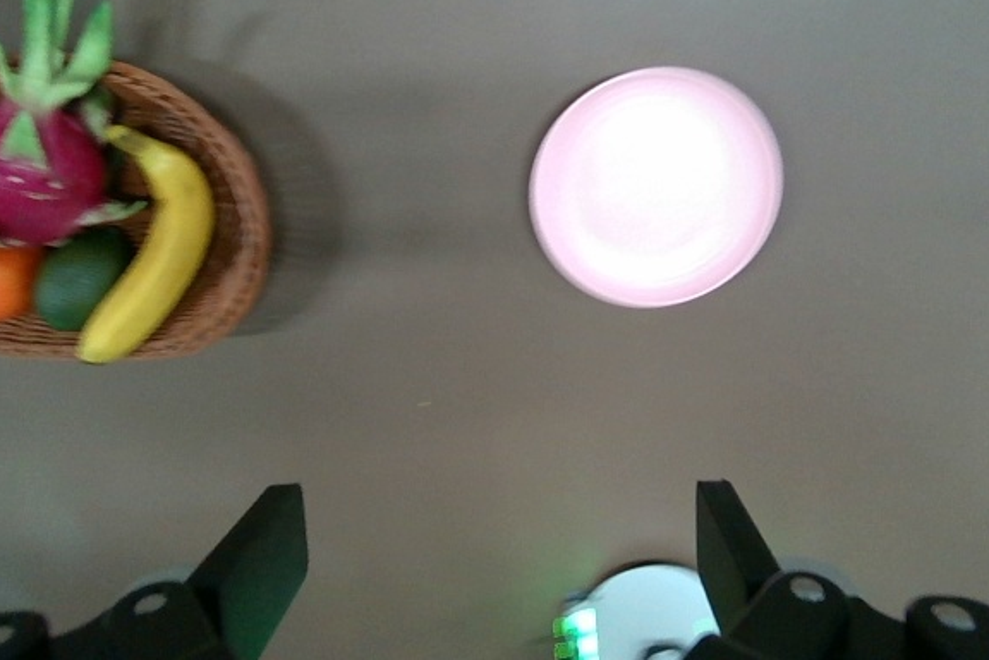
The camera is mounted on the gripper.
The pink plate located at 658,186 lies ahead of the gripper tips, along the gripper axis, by 384mm.
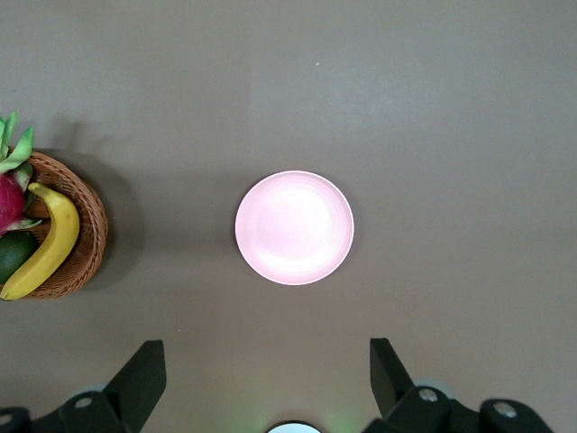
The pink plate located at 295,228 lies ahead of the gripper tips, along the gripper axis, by 426mm.
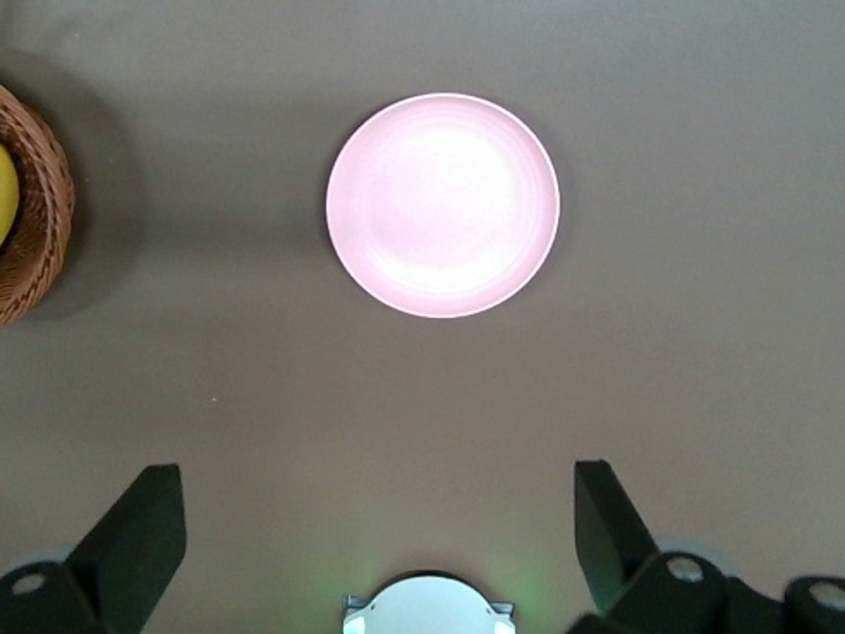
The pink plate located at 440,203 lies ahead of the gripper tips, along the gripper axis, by 412mm.
